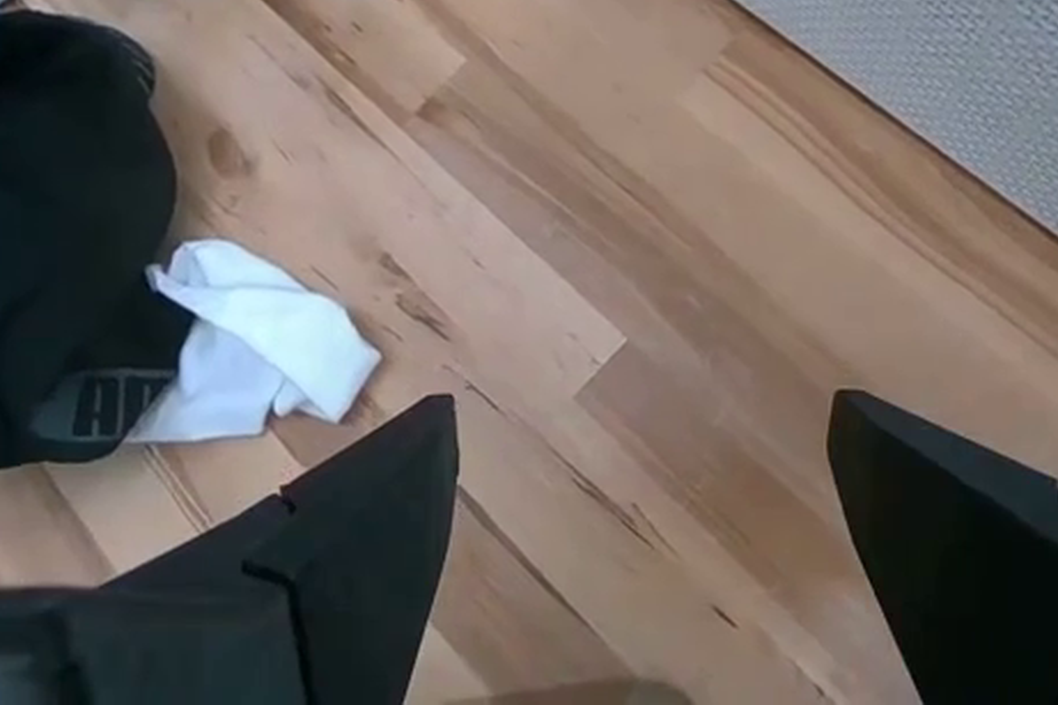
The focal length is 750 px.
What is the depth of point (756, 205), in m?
0.304
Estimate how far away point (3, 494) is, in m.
0.333
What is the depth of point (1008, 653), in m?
0.069
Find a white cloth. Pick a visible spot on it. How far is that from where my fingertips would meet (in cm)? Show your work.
Where the fingertips would meet: at (658, 419), depth ≈ 10.9 cm
White cloth: at (278, 359), depth ≈ 30.1 cm
Forward = object depth - fingertip depth = 30.1 - 10.9 = 19.2 cm
Right of the fingertips ≈ -13.5 cm
Down from the fingertips ≈ 0.8 cm
Total distance = sqrt(forward^2 + right^2 + down^2) = sqrt(19.2^2 + (-13.5)^2 + 0.8^2) = 23.5 cm
